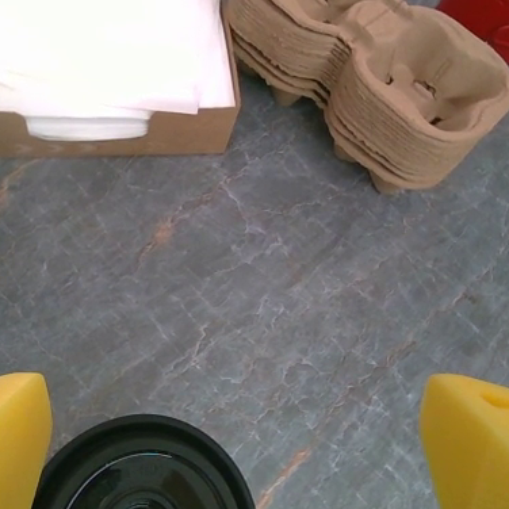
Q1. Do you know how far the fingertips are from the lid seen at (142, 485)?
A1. approx. 12.2 centimetres

